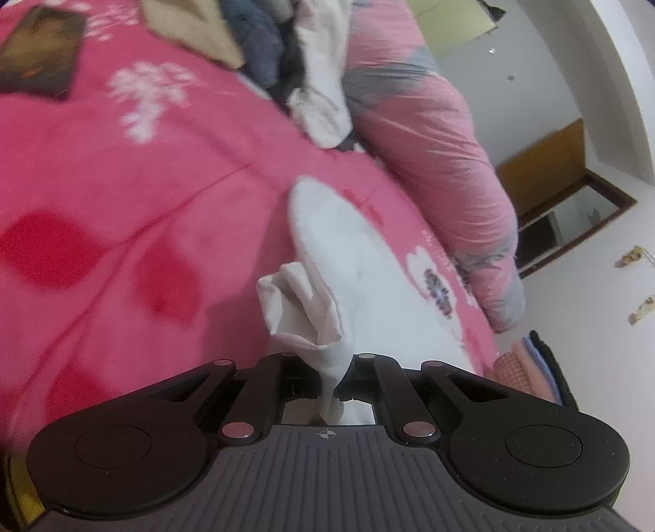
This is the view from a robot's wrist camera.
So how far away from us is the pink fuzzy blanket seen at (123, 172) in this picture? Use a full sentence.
Seen from the camera, the pink fuzzy blanket seen at (123, 172) lies at a depth of 5.6 in.

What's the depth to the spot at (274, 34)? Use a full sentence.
The range from the camera to the spot at (274, 34) is 13.7 in.

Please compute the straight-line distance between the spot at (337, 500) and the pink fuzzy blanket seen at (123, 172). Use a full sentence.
The real-world distance between the spot at (337, 500) and the pink fuzzy blanket seen at (123, 172) is approximately 7.2 in.

